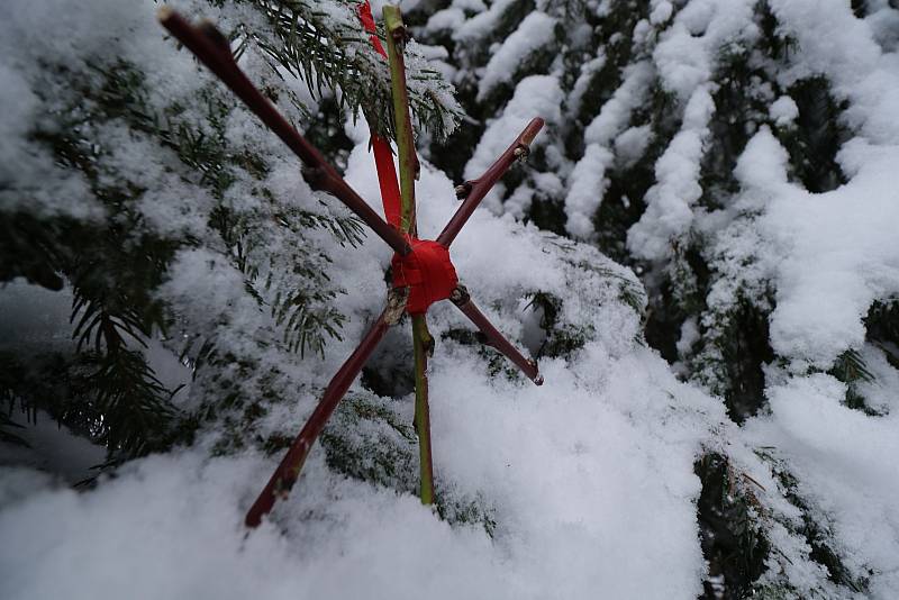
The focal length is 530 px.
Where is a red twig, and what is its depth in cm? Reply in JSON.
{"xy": [275, 121], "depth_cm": 11.6}
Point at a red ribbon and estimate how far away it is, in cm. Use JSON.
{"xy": [425, 274], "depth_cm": 17.2}
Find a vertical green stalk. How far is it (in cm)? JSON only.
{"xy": [402, 115], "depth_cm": 17.6}
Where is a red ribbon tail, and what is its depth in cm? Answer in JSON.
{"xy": [387, 180], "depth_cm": 19.0}
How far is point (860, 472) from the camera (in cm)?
21.2
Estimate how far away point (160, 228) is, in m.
0.14
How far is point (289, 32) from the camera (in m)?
0.17
